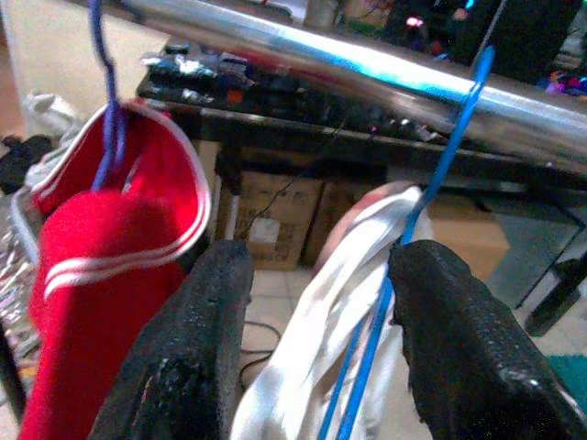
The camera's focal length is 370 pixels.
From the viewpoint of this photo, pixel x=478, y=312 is 0.067 metres away.
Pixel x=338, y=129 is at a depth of 0.779 metres.
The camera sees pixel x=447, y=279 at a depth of 0.077 metres.
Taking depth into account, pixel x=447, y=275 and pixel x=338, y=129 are 0.730 metres apart.
